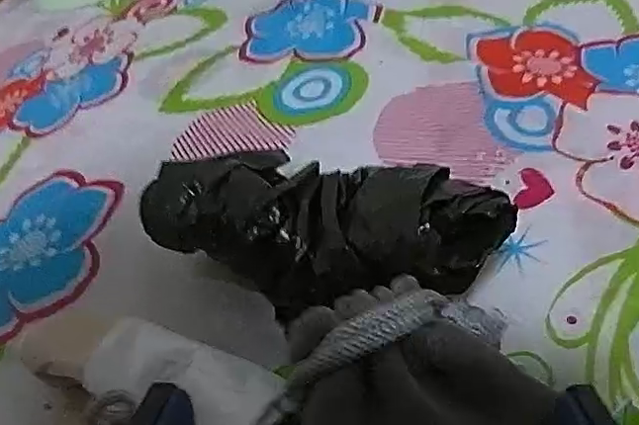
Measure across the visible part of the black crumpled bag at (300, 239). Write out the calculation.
Real span ≈ 9.5 cm
Opposite edges: (141, 224), (490, 257)
Span in pixels = √((490 - 141)² + (257 - 224)²) = 351 px
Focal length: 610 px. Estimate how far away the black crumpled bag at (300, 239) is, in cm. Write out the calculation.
Depth = focal length × real span / span in pixels = 610 × 9.5 / 351 = 16.5 cm
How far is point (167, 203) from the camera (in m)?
0.158
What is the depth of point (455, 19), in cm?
28.8
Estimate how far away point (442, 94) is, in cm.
24.5
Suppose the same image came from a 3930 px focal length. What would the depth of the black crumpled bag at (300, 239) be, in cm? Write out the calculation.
Depth = focal length × real span / span in pixels = 3930 × 9.5 / 351 = 106.4 cm
